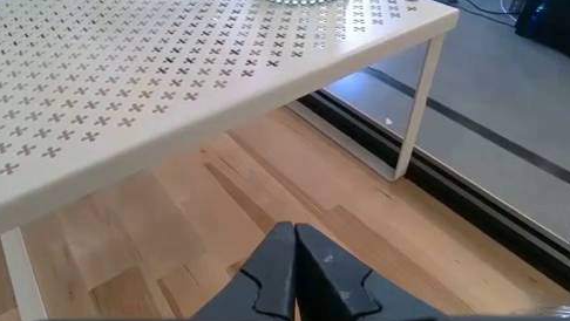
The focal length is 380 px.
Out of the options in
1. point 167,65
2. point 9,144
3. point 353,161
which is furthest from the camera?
point 353,161

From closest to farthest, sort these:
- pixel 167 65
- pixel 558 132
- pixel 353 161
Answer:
pixel 167 65, pixel 353 161, pixel 558 132

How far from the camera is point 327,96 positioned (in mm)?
426

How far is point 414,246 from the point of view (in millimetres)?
300

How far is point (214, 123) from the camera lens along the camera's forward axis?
0.568ft

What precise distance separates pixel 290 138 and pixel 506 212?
20.2cm

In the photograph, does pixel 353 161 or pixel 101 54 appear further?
pixel 353 161

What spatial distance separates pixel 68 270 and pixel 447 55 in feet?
7.866

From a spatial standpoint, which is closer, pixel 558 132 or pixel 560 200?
pixel 560 200

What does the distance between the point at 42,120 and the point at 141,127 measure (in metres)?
0.047

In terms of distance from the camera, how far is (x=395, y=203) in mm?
333

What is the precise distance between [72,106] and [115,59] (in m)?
0.045

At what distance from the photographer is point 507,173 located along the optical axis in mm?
1526

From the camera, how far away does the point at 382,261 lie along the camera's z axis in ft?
0.951

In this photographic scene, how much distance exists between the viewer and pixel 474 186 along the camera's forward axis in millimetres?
327

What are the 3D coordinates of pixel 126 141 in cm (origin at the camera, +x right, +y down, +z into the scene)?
(-6.7, -0.8, 15.6)

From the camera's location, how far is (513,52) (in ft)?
7.610

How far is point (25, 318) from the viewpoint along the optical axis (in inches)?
9.73

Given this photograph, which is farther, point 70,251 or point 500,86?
point 500,86

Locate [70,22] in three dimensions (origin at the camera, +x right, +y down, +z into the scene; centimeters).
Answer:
(-14.2, -9.1, 24.4)

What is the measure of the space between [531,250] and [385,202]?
0.362ft

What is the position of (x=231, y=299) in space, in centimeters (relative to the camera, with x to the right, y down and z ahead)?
(-0.9, 2.3, 6.2)

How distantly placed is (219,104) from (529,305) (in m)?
0.251
